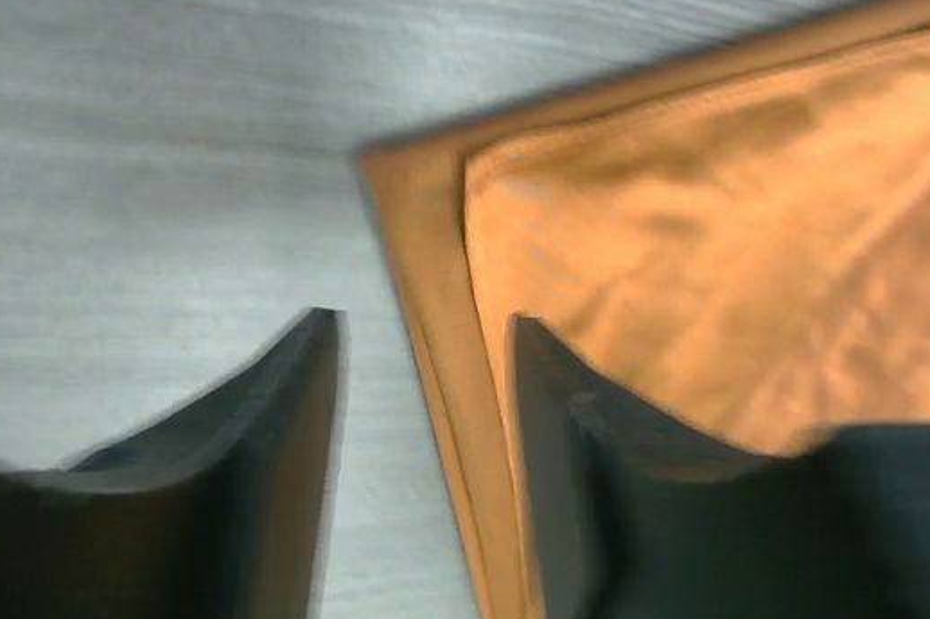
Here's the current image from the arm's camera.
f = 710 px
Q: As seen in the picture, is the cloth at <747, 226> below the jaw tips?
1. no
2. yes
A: 1
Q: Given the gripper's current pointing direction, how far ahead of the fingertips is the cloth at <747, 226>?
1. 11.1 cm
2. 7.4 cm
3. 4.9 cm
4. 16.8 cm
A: 2
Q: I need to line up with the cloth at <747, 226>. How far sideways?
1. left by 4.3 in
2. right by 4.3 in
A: 2
